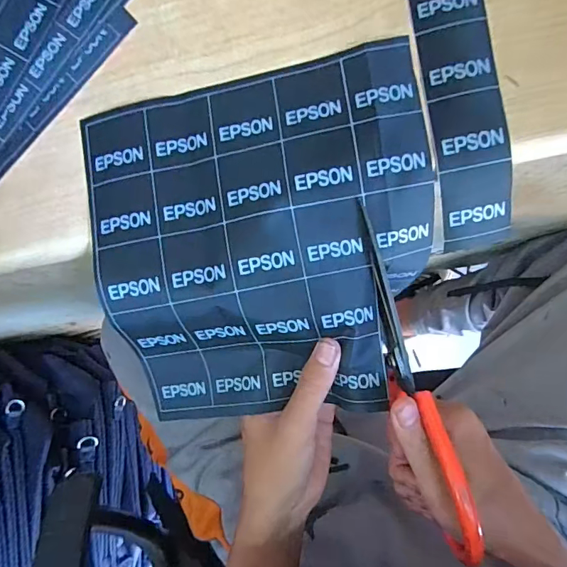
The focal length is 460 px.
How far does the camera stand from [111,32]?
1.011 feet

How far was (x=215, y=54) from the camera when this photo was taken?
0.289 m

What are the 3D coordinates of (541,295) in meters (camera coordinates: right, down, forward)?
(0.306, 0.015, 0.518)

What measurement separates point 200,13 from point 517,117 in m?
0.197

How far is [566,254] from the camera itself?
551 millimetres

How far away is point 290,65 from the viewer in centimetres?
27.7

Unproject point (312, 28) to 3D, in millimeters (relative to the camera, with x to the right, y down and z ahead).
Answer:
(18, -148, 276)

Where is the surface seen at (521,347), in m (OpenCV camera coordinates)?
(0.266, 0.071, 0.487)

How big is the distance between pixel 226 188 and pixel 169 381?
5.30 inches

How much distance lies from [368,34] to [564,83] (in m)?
0.110

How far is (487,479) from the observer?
25.0 centimetres

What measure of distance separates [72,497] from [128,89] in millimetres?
369

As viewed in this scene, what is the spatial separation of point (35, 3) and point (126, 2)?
6.3 cm

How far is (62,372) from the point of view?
0.753 metres

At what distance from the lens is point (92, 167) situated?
29.5 cm

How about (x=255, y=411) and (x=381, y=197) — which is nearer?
(x=381, y=197)

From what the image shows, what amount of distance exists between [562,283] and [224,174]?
1.432 feet

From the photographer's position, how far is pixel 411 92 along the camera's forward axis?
0.838ft

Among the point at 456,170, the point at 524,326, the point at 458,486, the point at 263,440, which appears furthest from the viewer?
the point at 524,326

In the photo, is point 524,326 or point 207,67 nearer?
point 207,67

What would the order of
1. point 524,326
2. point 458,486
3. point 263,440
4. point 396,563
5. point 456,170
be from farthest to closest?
point 524,326 → point 396,563 → point 263,440 → point 456,170 → point 458,486

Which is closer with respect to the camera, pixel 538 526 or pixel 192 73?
pixel 538 526

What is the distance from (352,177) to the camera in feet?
0.837
